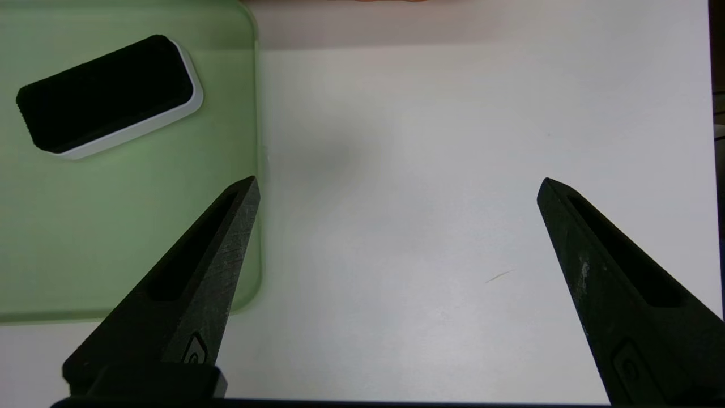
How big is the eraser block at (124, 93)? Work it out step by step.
Actual span: about 13.3 cm
Edge pixels: (29, 132), (193, 67)
Span in pixels = sqrt((193 - 29)^2 + (132 - 67)^2) = 176 px
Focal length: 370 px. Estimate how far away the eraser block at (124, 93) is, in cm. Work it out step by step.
Depth = focal length * actual span / span in pixels = 370 * 13.3 / 176 = 28.0 cm
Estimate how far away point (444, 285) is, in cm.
31.6
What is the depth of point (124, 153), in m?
0.311
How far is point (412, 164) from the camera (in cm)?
32.0
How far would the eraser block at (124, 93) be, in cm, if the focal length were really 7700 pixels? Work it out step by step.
Depth = focal length * actual span / span in pixels = 7700 * 13.3 / 176 = 581.9 cm
